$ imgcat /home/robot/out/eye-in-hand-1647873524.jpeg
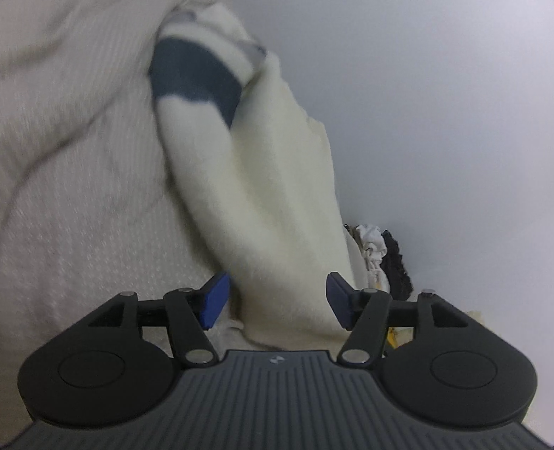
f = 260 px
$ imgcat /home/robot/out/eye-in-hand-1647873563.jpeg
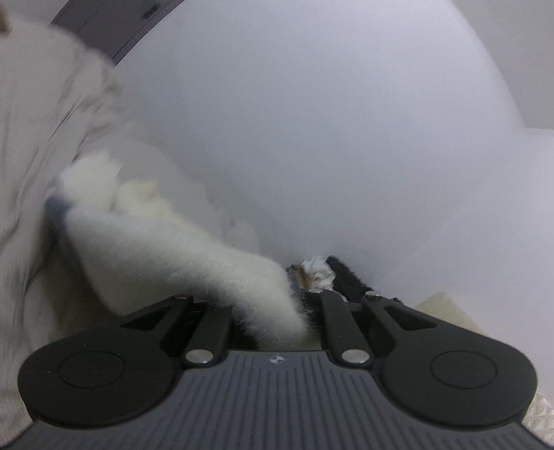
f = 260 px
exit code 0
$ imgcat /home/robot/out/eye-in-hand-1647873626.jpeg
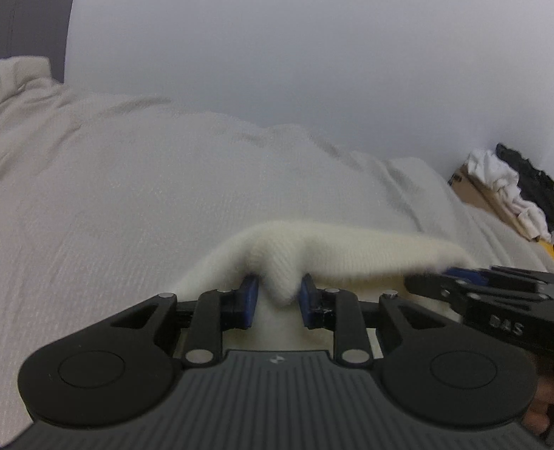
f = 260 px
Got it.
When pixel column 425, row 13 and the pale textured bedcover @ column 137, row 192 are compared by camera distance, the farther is pixel column 425, row 13.
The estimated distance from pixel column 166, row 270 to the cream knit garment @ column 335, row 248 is 111mm.
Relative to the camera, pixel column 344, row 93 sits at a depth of 724mm.
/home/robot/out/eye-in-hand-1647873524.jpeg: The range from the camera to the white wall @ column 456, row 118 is 995mm.
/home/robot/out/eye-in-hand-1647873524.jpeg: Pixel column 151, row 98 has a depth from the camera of 196mm.
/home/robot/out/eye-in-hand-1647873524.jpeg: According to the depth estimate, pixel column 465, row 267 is 1314mm from the camera.
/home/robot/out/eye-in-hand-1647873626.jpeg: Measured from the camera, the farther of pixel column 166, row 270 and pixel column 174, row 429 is pixel column 166, row 270.
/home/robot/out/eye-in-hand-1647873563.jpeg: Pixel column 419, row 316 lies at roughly 78mm from the camera.
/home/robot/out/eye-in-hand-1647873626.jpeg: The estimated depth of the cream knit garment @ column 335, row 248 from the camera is 153mm.
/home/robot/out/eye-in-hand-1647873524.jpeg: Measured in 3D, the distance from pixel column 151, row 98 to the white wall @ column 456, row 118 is 1324mm.
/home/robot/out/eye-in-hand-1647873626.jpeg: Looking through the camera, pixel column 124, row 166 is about 232mm away.
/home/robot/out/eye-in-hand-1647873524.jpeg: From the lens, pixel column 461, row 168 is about 1092mm away.
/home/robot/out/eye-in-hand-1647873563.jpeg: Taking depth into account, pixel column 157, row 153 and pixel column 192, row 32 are 910mm apart.
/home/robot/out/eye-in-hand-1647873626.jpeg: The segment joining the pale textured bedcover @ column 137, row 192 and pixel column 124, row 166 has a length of 45mm.
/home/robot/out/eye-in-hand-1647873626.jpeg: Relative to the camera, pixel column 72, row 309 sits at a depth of 120mm.
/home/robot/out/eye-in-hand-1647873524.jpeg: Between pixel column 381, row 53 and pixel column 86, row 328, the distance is 1328mm.
